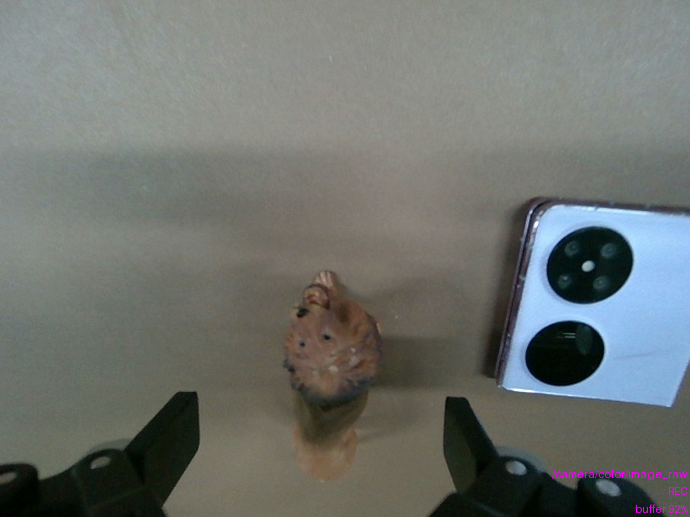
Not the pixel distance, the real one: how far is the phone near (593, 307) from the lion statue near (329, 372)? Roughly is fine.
11cm

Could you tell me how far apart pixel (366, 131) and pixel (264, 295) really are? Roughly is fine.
9cm

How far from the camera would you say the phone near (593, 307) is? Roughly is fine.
16cm

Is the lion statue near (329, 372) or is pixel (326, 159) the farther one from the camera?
Pixel (326, 159)

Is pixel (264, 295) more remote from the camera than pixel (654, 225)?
Yes

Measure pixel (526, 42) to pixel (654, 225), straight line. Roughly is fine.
8cm

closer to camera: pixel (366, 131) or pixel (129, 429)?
Pixel (366, 131)

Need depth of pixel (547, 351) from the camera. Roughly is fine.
17cm

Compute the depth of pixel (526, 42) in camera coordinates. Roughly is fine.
15cm

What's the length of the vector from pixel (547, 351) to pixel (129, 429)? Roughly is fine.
22cm

